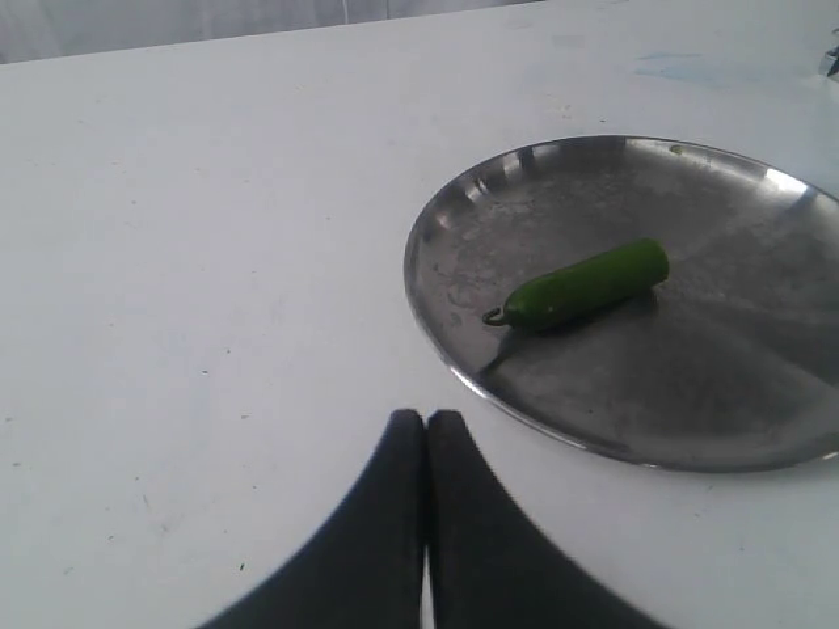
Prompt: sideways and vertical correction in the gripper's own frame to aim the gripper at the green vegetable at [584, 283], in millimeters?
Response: right 77 mm, down 35 mm

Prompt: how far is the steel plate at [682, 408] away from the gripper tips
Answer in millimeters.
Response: roughly 191 mm

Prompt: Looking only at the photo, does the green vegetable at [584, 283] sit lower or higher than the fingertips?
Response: higher

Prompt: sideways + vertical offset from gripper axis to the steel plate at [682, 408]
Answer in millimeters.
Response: right 110 mm, down 73 mm

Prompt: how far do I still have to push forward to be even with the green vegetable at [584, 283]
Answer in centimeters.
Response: roughly 18.7 cm

